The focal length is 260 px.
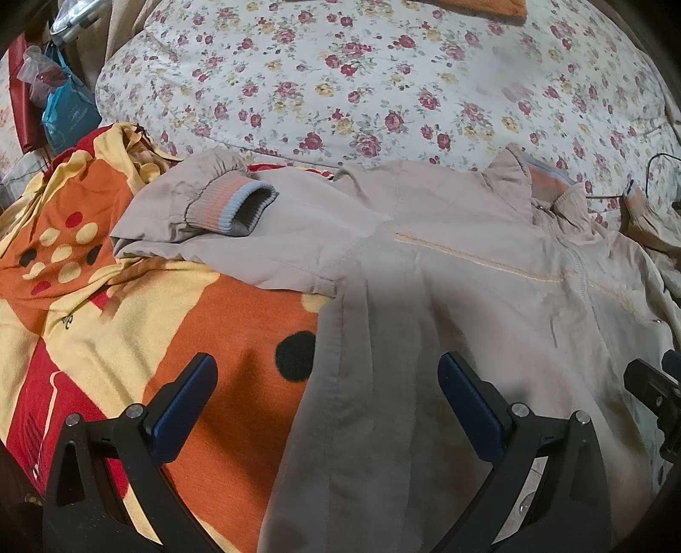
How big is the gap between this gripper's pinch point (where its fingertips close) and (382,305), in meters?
0.037

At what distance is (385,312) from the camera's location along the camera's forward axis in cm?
13.7

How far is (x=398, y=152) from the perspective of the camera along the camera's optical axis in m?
0.302

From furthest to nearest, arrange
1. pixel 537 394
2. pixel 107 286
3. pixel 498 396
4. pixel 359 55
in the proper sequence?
pixel 359 55 > pixel 107 286 > pixel 537 394 > pixel 498 396

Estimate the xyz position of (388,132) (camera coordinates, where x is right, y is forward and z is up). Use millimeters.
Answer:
(78, 294, 188)

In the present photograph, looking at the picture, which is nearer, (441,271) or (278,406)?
(278,406)

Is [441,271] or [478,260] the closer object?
[441,271]

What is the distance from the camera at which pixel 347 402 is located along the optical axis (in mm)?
105

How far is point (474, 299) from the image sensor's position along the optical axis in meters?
0.140

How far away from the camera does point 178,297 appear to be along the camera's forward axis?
17.7 centimetres

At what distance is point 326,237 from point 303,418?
4.72 inches

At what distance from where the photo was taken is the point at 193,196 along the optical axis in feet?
0.628

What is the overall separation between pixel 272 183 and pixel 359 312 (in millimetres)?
169

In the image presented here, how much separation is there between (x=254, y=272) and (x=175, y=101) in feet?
1.364

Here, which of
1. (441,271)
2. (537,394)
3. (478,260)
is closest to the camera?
(537,394)

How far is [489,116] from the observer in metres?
0.252

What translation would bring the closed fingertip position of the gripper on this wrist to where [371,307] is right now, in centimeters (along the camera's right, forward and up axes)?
(2.4, 0.9, 1.9)

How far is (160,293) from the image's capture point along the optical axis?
0.582 ft

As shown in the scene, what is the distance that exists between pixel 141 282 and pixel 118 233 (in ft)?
0.243

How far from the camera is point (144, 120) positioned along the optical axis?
0.353 metres

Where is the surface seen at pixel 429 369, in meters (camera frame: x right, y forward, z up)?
(0.049, 0.113, -0.044)

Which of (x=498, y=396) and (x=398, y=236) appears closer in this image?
(x=498, y=396)

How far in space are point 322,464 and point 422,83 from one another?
0.401 meters

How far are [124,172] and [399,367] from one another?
0.409 m

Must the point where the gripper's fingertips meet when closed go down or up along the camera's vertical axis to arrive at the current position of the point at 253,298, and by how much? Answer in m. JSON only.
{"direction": "up", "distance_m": 0.021}

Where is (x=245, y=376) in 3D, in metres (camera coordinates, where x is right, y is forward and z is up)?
(-0.046, 0.134, -0.055)

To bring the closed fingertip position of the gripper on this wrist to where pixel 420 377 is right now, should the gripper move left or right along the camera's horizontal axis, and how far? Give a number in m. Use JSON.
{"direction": "right", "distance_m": 0.044}
